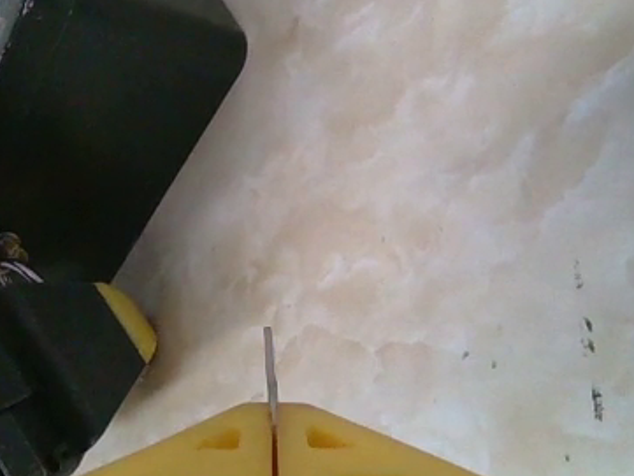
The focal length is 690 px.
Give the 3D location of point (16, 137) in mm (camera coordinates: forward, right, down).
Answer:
(234, -106, -35)

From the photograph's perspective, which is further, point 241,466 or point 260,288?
point 260,288

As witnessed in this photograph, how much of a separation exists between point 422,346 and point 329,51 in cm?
10.0

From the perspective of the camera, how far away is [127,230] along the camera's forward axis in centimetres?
29.6

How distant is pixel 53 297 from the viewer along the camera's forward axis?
23.2 centimetres

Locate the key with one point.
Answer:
(271,387)

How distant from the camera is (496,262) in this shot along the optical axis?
173 millimetres

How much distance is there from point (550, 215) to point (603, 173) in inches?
0.60

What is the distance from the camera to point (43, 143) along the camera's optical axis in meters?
0.241

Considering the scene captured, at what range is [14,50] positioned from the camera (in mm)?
210

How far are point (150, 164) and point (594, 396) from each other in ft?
0.609

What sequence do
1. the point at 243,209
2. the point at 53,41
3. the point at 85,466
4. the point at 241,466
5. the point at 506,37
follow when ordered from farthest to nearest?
the point at 85,466 → the point at 243,209 → the point at 53,41 → the point at 506,37 → the point at 241,466

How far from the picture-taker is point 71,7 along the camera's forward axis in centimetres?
21.1

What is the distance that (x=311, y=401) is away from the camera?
0.214 metres

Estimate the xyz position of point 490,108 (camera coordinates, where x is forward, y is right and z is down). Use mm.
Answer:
(178, 44, -33)

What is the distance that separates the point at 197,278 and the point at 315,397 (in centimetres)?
7.7

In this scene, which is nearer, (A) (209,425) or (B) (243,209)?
(A) (209,425)

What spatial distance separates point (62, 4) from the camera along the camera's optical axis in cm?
20.9
